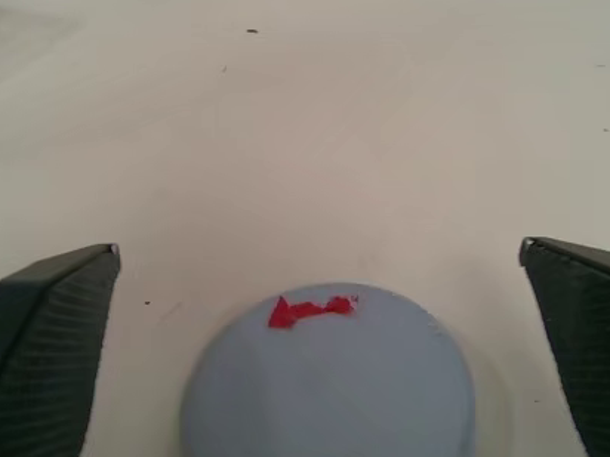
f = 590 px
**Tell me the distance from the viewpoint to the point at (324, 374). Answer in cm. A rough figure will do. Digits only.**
10

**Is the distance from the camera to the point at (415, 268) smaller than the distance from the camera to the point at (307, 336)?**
no

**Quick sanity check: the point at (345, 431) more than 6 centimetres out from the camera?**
yes

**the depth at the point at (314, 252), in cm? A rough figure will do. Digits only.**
15

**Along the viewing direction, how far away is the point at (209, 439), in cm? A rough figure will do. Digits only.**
9

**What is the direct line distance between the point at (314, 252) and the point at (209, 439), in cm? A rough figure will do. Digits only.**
7

